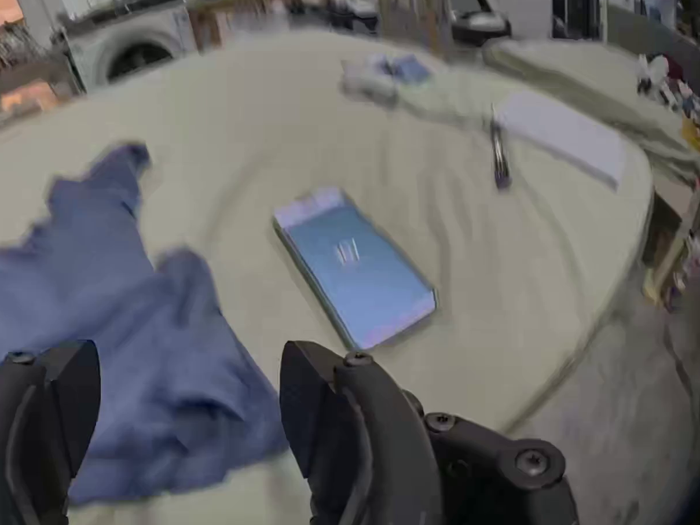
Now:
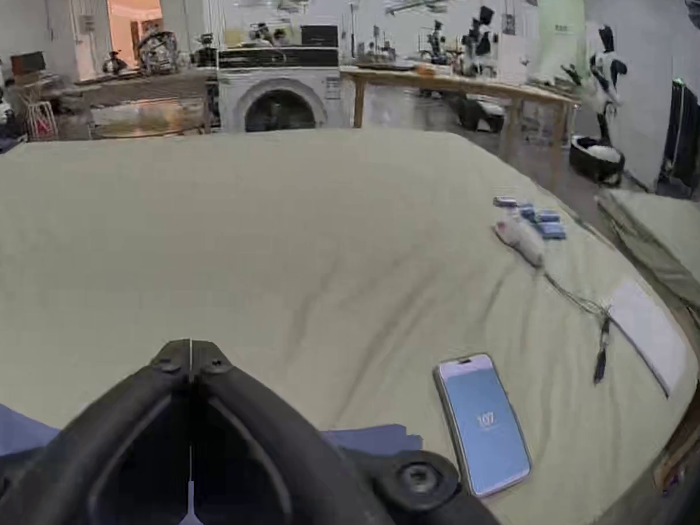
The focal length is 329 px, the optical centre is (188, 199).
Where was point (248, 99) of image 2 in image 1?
[105, 60]
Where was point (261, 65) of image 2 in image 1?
[109, 23]
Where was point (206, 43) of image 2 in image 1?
[64, 23]
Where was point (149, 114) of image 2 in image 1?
[22, 107]
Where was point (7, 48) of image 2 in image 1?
out of view
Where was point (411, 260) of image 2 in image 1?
[249, 135]
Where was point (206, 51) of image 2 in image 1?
[65, 30]
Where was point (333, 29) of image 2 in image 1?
out of view
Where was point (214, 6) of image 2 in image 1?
out of view
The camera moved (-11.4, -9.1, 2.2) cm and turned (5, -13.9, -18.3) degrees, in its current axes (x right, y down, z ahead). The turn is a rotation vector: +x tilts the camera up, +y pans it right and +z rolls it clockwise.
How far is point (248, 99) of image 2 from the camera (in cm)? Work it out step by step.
Match in image 1: (105, 60)
Lens distortion: too large to triangulate
Depth by eye ≈ 152.4 cm
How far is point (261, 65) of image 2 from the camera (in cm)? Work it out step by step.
Match in image 1: (109, 23)
Lens distortion: too large to triangulate
Depth by eye ≈ 142.9 cm
